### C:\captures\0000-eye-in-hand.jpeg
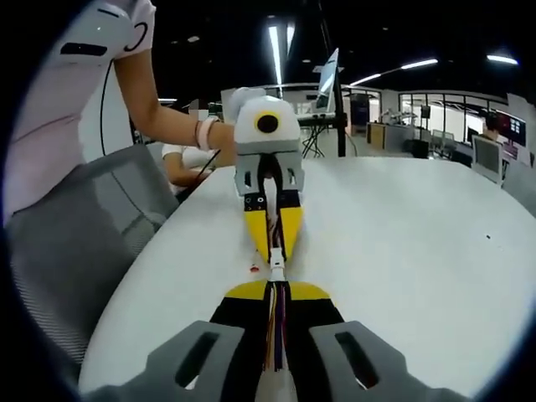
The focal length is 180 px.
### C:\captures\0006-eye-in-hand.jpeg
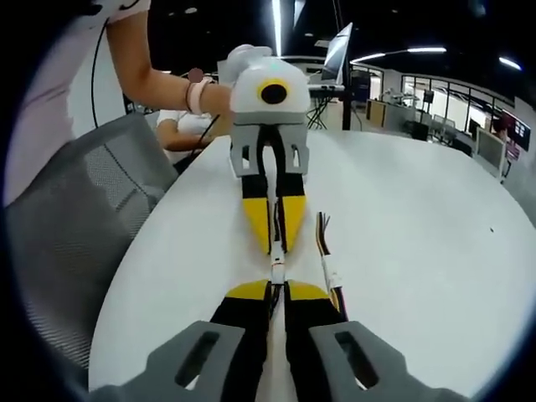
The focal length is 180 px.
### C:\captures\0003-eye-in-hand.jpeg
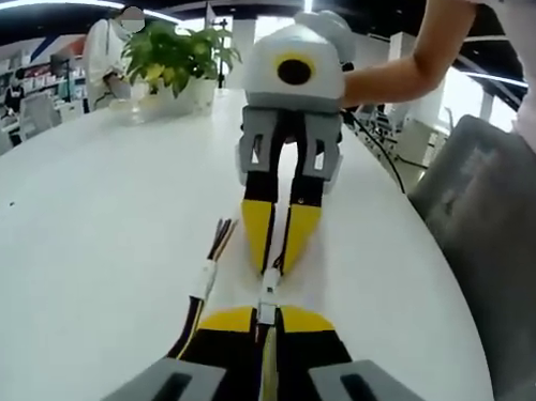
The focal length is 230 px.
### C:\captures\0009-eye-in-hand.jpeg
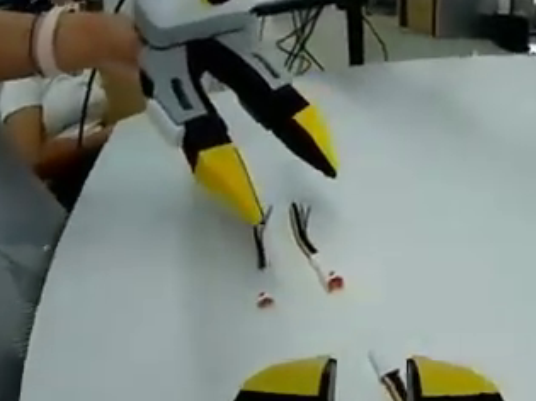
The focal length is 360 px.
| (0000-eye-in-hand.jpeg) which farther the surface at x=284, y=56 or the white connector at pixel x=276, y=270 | the surface at x=284, y=56 |
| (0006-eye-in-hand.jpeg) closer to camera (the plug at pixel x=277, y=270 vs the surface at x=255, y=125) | the plug at pixel x=277, y=270 |
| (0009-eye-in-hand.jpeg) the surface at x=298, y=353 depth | 17.9 cm |
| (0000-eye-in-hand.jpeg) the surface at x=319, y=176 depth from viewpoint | 42.4 cm |
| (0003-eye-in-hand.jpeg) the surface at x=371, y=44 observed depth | 400.5 cm |
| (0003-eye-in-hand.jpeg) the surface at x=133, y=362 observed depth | 8.9 cm |
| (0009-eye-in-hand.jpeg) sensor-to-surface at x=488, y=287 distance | 18.2 cm |
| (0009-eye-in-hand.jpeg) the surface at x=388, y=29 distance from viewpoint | 475.7 cm |
